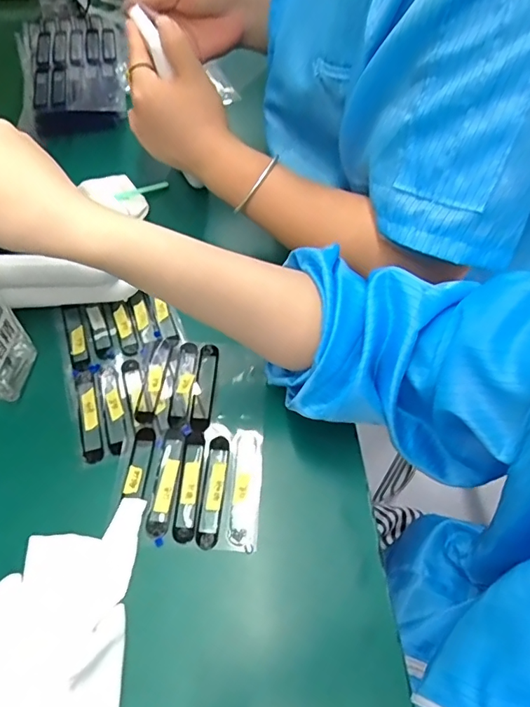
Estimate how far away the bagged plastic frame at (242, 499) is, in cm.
35.8
